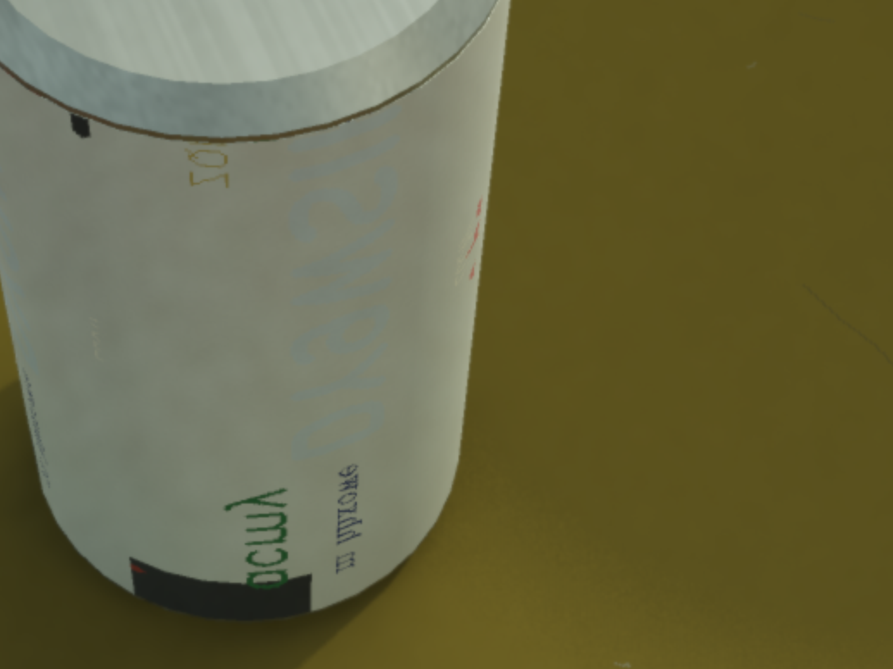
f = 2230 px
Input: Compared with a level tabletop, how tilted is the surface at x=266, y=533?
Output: 90 degrees
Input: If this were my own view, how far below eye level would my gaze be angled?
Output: 56 degrees
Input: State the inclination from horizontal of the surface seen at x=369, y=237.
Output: 90 degrees
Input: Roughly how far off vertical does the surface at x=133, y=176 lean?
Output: 0 degrees
